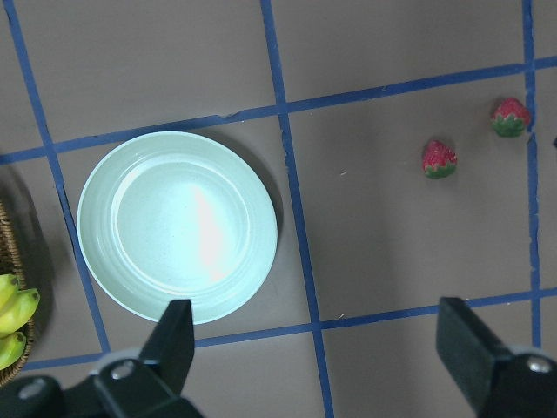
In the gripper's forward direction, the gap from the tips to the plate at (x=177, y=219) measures twenty-six centimetres.
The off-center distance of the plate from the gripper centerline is thirteen centimetres left.
